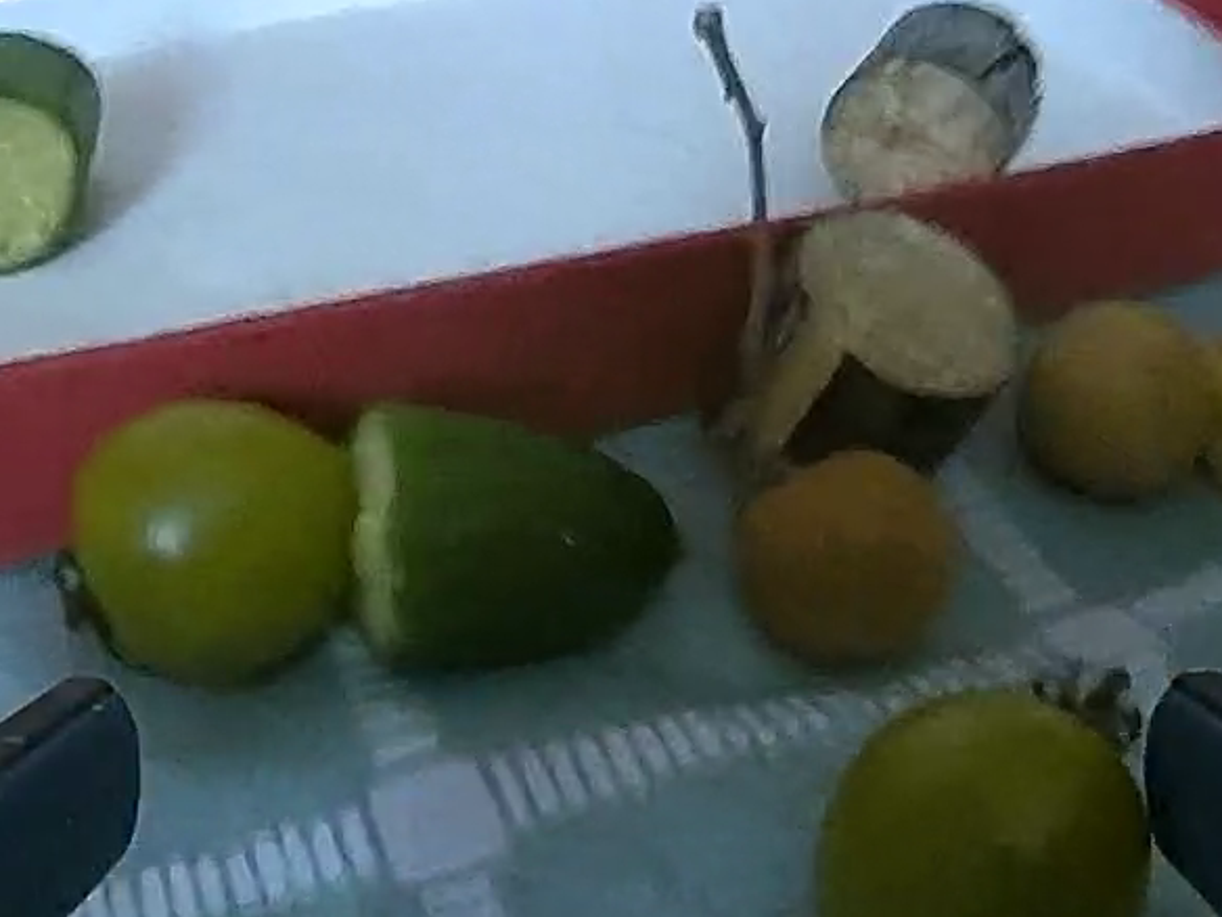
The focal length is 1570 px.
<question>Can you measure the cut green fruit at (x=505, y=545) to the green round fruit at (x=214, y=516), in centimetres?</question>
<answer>3.4 centimetres.</answer>
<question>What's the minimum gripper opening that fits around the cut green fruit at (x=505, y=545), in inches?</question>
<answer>1.1 inches.</answer>
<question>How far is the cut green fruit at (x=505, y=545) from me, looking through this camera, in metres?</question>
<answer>0.181 metres.</answer>
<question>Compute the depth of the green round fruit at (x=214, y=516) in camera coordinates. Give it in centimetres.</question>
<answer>17.4 centimetres.</answer>
